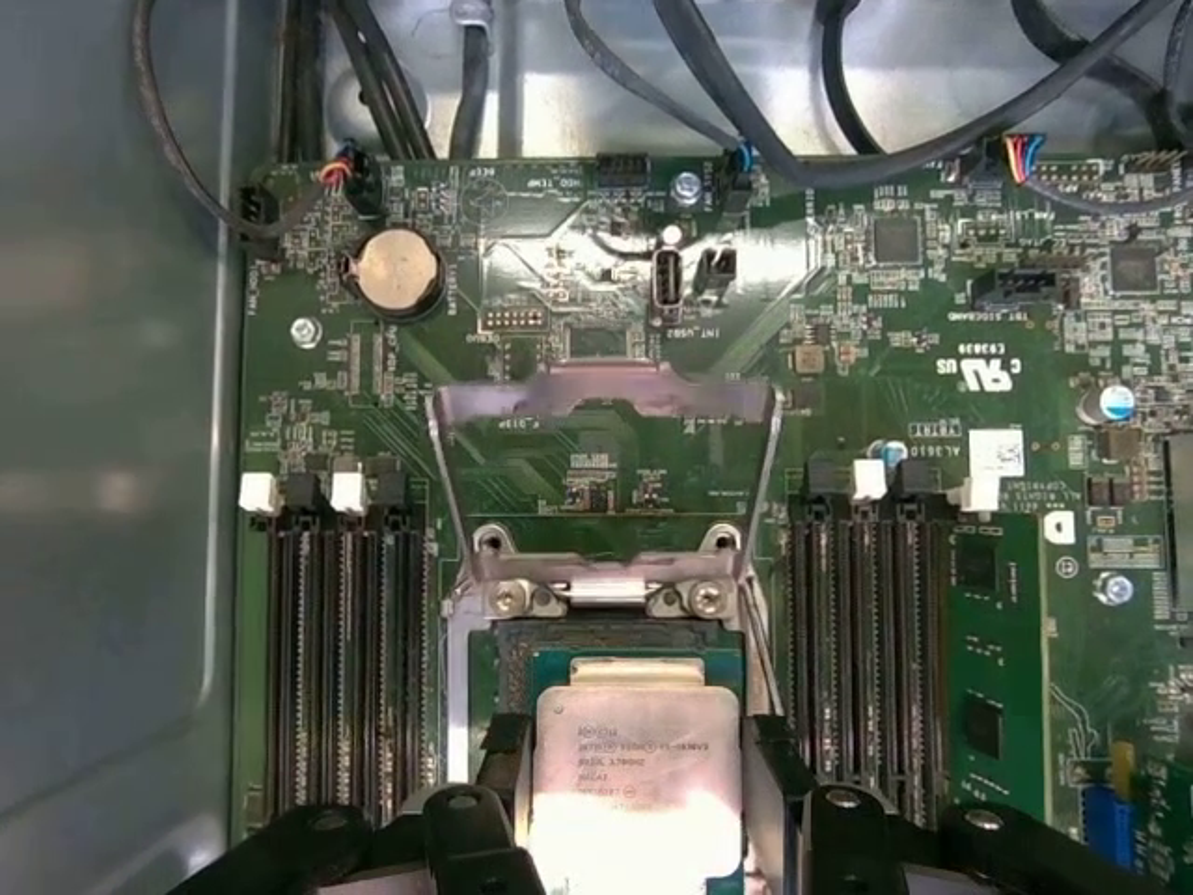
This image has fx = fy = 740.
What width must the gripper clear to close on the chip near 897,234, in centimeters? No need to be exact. 1 cm
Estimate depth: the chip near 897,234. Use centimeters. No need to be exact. 18 cm
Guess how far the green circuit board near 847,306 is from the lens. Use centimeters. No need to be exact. 18 cm
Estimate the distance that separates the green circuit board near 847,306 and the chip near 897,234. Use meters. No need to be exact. 0.02 m
